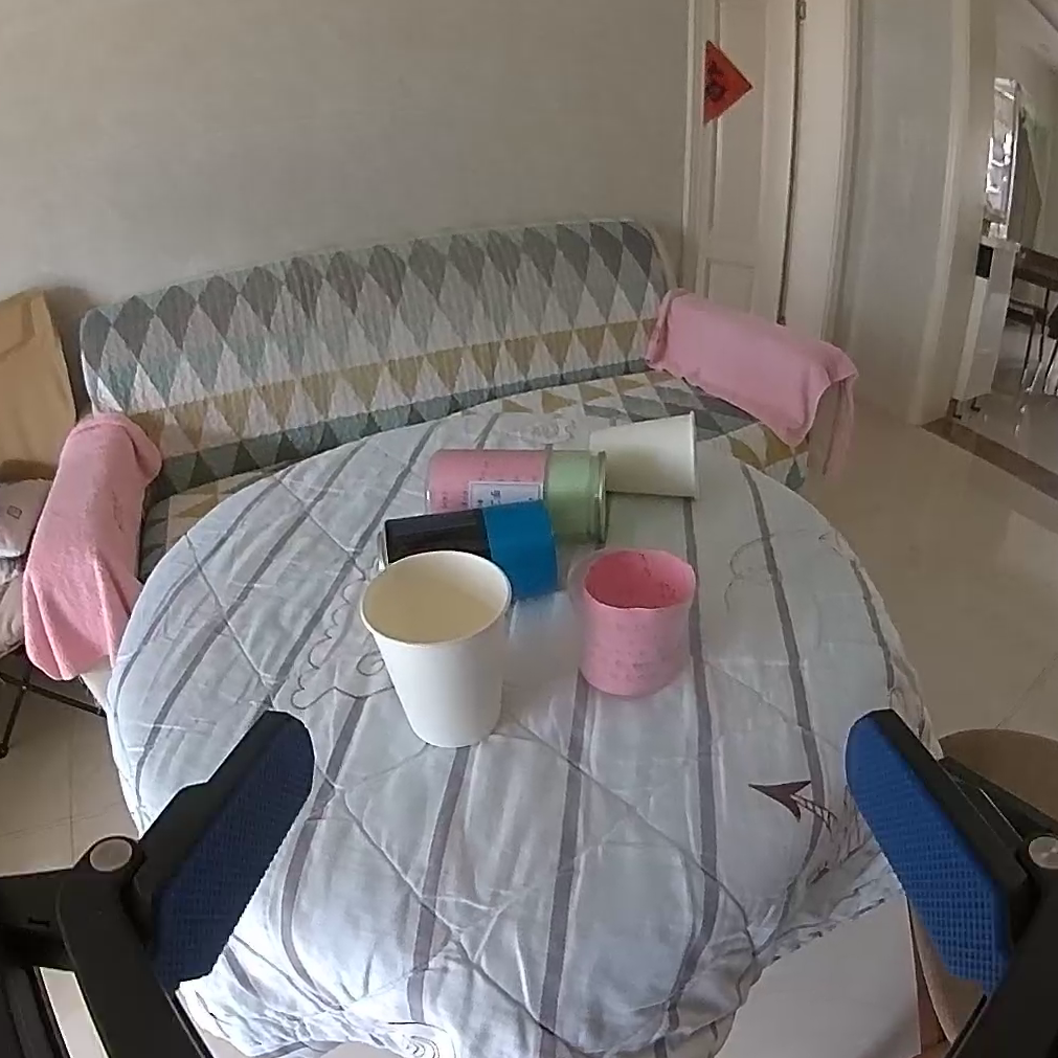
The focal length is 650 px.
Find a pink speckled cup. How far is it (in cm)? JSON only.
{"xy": [632, 622], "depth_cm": 32.7}
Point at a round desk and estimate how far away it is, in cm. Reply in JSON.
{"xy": [590, 888], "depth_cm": 25.9}
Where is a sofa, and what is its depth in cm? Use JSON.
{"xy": [402, 334], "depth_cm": 144.2}
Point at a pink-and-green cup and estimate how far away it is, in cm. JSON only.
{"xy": [522, 482], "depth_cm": 46.1}
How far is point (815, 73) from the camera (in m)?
2.103
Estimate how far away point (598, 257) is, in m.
1.671
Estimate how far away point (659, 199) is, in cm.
187.6
